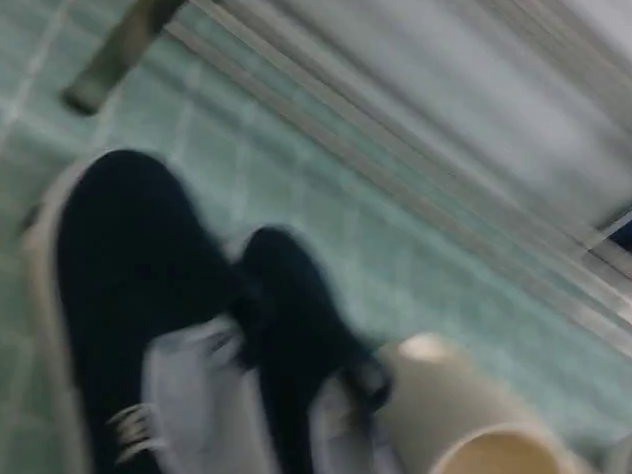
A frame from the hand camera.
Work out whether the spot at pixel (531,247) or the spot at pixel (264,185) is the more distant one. spot at pixel (531,247)
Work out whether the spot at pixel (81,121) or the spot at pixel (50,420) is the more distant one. spot at pixel (81,121)
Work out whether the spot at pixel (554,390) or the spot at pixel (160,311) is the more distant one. spot at pixel (554,390)
